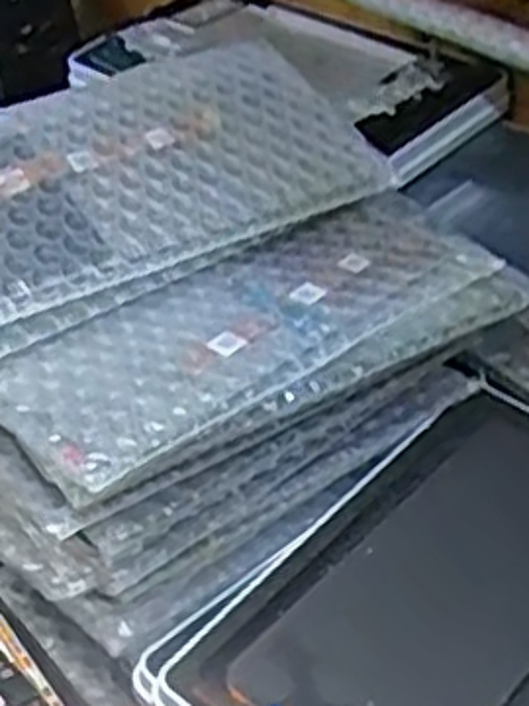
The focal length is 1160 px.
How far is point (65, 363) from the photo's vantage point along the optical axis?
1.197ft

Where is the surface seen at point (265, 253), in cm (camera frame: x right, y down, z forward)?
(0.0, -3.4, 41.2)

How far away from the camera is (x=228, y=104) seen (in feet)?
1.412

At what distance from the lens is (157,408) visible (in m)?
0.345

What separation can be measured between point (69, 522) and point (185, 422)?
0.047 meters

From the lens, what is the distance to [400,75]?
49.8 cm

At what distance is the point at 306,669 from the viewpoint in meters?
0.347

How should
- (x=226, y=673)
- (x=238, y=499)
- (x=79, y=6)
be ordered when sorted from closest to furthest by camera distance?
(x=226, y=673) → (x=238, y=499) → (x=79, y=6)

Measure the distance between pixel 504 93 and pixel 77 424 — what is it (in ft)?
0.828

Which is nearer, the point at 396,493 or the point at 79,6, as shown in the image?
the point at 396,493

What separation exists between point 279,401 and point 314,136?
0.373 feet

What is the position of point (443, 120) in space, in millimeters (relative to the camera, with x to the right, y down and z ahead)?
(70, -90, 479)

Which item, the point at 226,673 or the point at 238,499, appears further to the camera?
the point at 238,499

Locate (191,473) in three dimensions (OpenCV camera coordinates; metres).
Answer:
(-0.023, 0.038, 0.362)

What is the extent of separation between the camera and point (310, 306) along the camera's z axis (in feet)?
1.261

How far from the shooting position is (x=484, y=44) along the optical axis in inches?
16.37

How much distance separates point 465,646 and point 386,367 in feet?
0.309

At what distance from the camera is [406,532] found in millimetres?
391

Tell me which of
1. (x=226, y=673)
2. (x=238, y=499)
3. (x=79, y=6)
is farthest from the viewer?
(x=79, y=6)

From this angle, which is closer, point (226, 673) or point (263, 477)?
point (226, 673)

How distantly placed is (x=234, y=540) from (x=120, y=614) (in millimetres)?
49

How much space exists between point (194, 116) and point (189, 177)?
1.22 inches

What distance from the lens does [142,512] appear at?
1.169 ft
